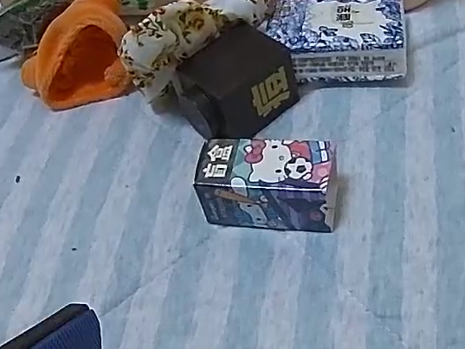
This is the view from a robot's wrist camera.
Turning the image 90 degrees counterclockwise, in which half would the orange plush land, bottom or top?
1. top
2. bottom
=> 2. bottom
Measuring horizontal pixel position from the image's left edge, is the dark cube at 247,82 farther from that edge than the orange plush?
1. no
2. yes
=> 2. yes
